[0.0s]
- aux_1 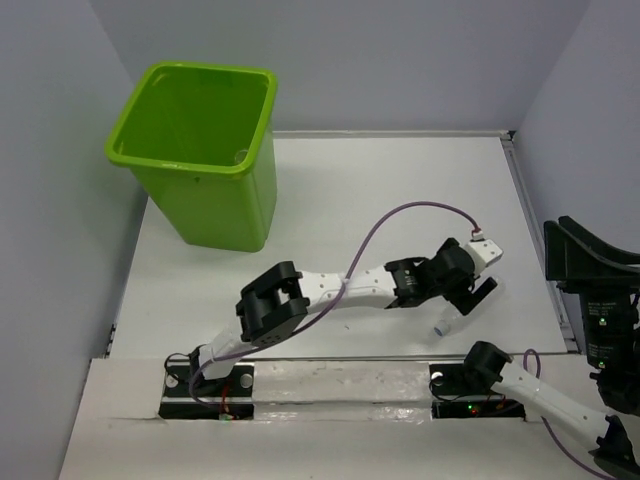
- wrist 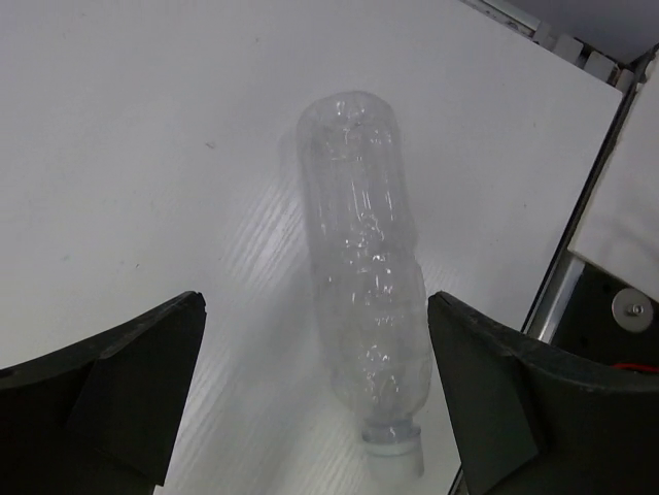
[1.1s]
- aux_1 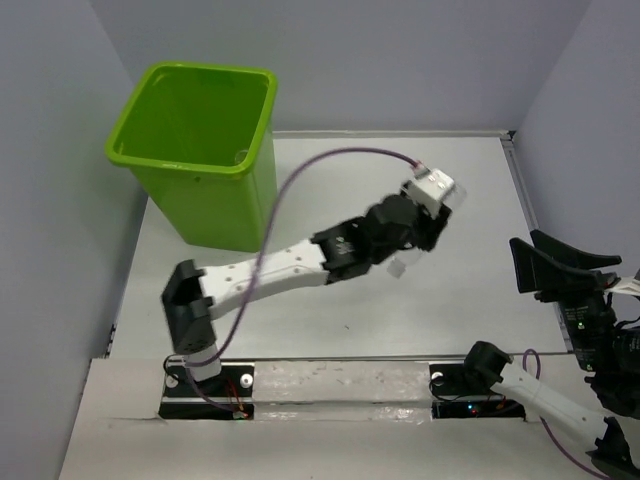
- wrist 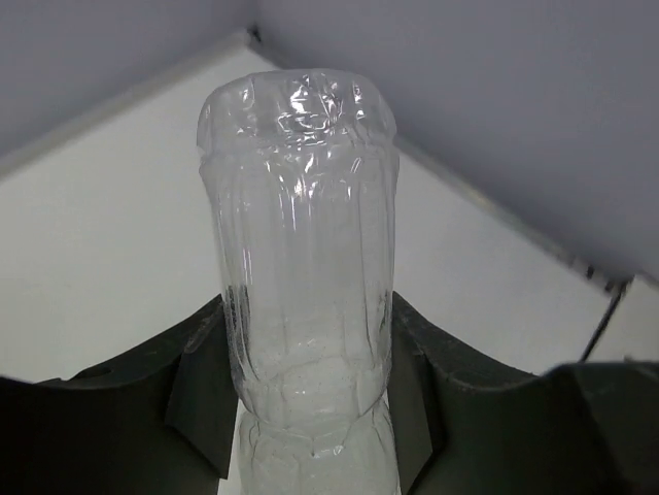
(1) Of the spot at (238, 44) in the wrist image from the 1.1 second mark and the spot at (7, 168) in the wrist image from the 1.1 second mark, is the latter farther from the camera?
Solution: No.
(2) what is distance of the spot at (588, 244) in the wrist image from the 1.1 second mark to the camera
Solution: 0.537 m.
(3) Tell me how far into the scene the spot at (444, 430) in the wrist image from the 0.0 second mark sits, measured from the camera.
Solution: 0.254 m.
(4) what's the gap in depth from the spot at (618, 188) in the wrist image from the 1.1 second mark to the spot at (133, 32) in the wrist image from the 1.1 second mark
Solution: 0.123 m.
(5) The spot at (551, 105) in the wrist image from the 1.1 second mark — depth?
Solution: 0.456 m.
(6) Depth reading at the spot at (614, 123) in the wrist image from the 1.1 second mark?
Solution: 0.425 m.
